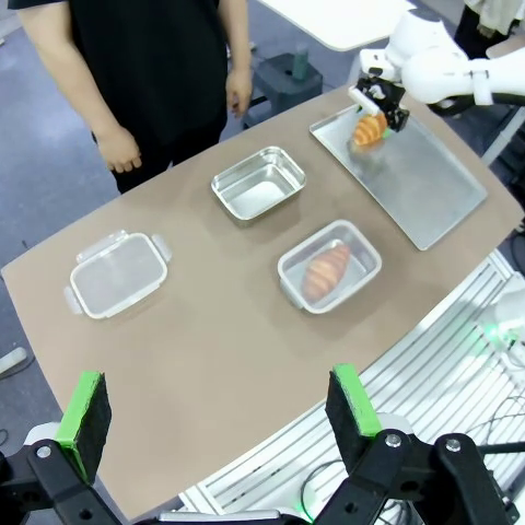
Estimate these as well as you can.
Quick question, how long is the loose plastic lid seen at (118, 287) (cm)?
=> A ruler laid along the loose plastic lid seen at (118, 287) would read about 22.6 cm.
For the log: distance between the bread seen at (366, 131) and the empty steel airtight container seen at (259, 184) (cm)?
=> The estimated distance from the empty steel airtight container seen at (259, 184) to the bread seen at (366, 131) is 30.7 cm.
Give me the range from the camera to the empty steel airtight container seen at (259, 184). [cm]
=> In camera coordinates, the empty steel airtight container seen at (259, 184) has a depth of 87.7 cm.
